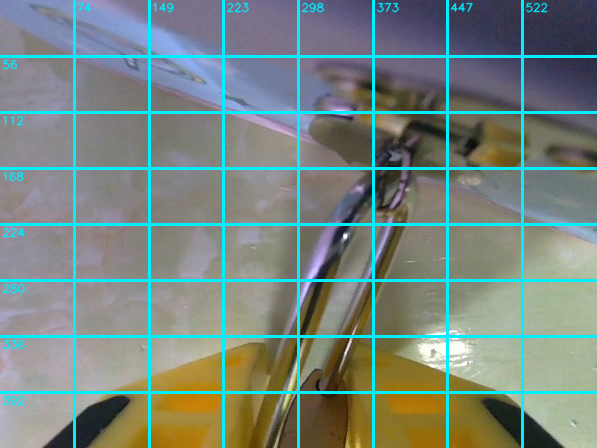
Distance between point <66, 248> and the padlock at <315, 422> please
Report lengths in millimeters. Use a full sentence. The vector from point <66, 248> to the padlock at <315, 422> has a length of 75 millimeters.
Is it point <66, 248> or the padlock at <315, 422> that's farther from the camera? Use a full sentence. From the camera's viewpoint, the farther of point <66, 248> and the padlock at <315, 422> is point <66, 248>.
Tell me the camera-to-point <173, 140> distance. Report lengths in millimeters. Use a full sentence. Point <173, 140> sits 90 millimeters from the camera.
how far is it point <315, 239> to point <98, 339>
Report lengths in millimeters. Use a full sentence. Measured point to point, point <315, 239> and point <98, 339> are 63 millimeters apart.
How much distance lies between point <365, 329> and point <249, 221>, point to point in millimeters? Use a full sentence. Point <365, 329> and point <249, 221> are 40 millimeters apart.
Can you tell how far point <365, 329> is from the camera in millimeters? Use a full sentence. The distance between the lens and point <365, 329> is 93 millimeters.
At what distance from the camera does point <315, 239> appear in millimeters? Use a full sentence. Point <315, 239> has a depth from the camera of 91 millimeters.
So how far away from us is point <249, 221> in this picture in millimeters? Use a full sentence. In this image, the depth of point <249, 221> is roughly 91 millimeters.
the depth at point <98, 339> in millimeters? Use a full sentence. From the viewpoint of this photo, point <98, 339> is 96 millimeters away.
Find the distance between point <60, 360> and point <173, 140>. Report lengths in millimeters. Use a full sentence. The Euclidean distance from point <60, 360> to point <173, 140> measures 67 millimeters.
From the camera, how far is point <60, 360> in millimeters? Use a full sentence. The depth of point <60, 360> is 97 millimeters.
